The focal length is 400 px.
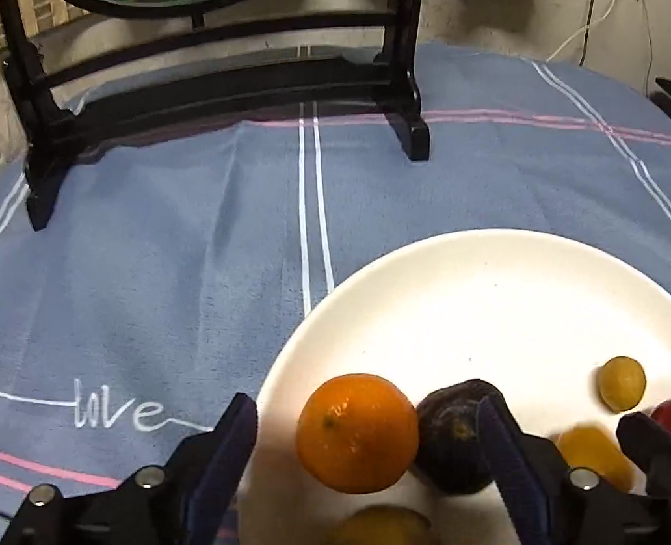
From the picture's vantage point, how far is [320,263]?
0.236 meters

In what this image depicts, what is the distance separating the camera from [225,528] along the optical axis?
132 mm

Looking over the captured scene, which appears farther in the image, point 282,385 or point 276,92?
point 276,92

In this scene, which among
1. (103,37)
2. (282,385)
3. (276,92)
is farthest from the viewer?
(103,37)

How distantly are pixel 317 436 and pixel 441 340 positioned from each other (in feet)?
0.287

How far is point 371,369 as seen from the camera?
0.176 metres

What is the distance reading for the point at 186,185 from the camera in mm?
283

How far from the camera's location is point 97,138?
1.027ft

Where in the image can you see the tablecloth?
[138,248]

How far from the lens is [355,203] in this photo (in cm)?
27.6

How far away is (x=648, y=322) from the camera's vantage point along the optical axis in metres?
0.175

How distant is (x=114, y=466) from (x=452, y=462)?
0.152 m

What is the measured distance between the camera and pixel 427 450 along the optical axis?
138mm

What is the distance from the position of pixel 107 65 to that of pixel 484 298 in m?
0.341

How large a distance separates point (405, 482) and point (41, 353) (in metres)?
0.218

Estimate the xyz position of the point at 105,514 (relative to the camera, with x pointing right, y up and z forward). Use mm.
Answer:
(-52, -51, 65)

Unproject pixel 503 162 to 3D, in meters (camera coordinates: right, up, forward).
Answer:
(0.136, 0.092, 0.300)

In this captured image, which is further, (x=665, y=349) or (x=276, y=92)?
(x=276, y=92)
